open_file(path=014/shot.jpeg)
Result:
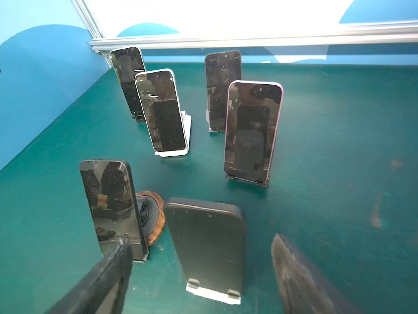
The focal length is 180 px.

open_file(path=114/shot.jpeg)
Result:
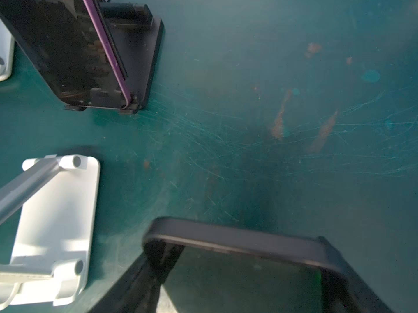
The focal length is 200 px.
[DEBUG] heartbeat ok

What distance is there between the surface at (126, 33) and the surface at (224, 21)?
Around 0.117m, point to point.
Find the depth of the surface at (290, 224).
It's roughly 0.172m from the lens.
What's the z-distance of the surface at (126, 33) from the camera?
Close to 0.233m.
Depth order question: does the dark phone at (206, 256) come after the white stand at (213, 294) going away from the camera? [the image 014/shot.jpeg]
no
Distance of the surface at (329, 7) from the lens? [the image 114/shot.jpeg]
0.212m, roughly.
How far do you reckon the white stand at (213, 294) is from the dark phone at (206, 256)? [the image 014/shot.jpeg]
It's about 0.088m.
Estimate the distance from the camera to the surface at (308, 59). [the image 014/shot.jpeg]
It's 0.477m away.
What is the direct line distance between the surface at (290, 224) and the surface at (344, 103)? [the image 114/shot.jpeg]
Best guess: 0.129m.
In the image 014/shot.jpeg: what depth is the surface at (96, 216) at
0.245m or so.
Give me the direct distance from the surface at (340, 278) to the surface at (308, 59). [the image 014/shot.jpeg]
0.468m or so.
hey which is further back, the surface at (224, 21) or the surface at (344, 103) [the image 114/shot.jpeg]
Looks like the surface at (224, 21).
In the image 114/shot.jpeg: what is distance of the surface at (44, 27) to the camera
Roughly 0.156m from the viewpoint.
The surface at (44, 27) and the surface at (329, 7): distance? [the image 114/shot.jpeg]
Close to 0.289m.
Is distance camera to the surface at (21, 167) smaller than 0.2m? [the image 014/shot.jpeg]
no
